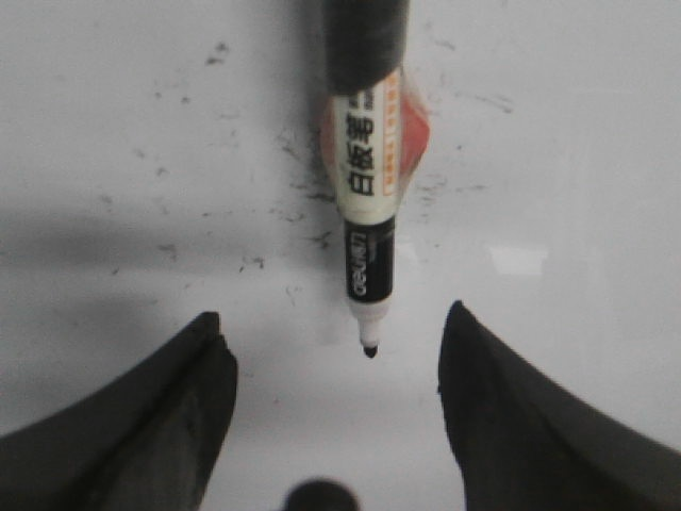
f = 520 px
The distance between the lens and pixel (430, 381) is 8.4 inches.
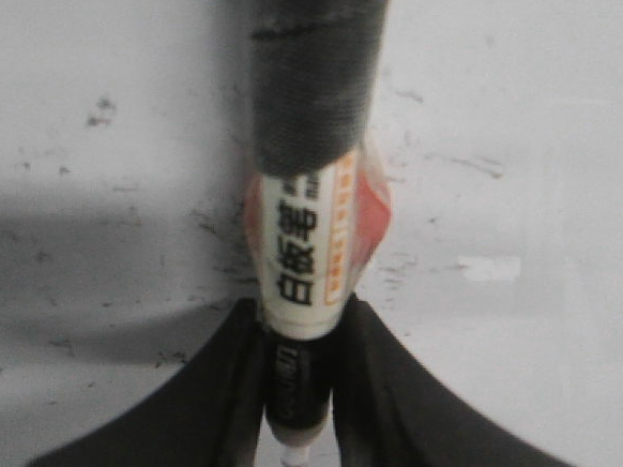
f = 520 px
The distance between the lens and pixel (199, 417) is 2.8 inches.
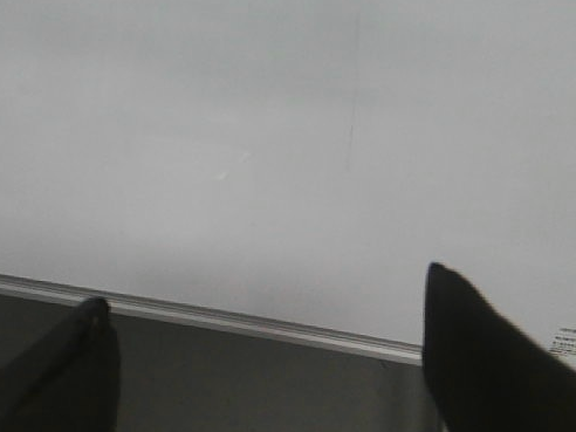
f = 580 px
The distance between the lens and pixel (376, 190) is 13.2 inches.
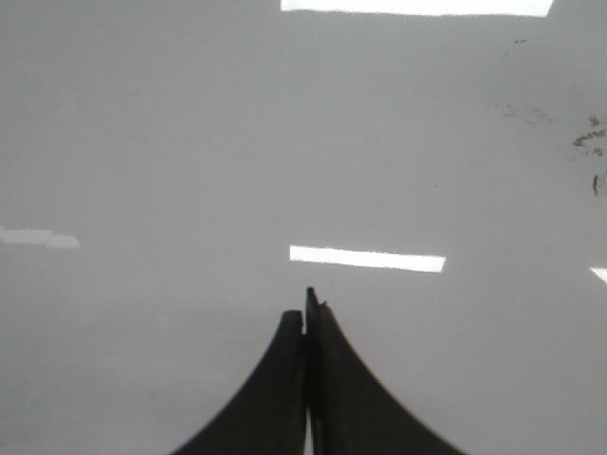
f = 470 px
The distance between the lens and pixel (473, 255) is 13.1 inches.
